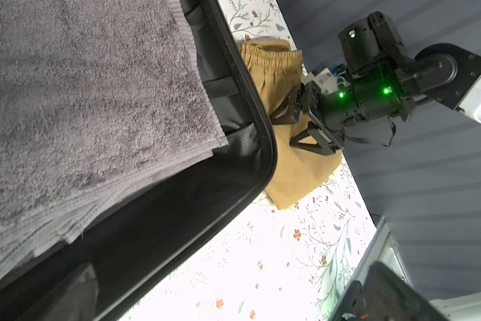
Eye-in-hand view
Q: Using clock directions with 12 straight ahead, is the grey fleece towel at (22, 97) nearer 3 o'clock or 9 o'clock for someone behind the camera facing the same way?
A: 9 o'clock
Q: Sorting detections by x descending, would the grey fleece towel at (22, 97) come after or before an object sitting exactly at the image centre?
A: after
